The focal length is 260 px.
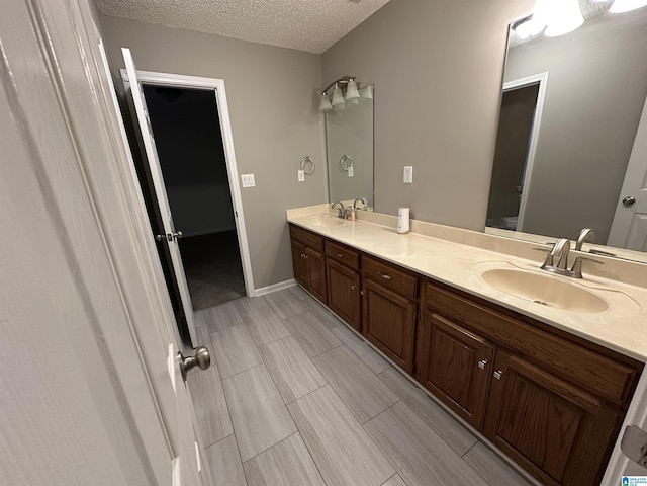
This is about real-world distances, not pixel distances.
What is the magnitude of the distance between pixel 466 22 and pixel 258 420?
2591 millimetres

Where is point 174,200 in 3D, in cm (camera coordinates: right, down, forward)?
(-303, -85, 527)

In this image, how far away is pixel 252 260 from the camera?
2820 millimetres

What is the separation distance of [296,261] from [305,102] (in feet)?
5.56

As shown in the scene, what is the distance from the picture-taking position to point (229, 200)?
5.75 meters

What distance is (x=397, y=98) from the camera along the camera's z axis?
2.01 meters

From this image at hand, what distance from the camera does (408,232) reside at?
2.09 metres

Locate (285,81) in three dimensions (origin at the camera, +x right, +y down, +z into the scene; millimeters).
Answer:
(-375, -1596, 2568)

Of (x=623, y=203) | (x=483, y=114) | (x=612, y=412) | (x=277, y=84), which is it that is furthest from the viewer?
(x=277, y=84)

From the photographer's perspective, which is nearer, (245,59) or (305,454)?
(305,454)

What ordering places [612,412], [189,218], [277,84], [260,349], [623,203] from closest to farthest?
1. [612,412]
2. [623,203]
3. [260,349]
4. [277,84]
5. [189,218]

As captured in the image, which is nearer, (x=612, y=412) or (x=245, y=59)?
(x=612, y=412)

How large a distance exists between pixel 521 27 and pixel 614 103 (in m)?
0.59

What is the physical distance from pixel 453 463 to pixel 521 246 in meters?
1.15

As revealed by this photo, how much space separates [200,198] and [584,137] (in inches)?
229

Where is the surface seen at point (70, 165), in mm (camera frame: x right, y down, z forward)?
(-242, -74, 248)

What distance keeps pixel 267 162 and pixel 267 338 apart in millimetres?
1689

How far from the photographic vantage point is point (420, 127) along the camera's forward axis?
1898mm

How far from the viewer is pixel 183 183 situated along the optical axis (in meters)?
5.30

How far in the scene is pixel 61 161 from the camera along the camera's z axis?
230 millimetres

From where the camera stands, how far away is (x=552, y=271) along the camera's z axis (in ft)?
4.18

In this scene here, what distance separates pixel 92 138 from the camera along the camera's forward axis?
0.33m

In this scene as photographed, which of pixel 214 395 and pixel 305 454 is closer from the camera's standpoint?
pixel 305 454
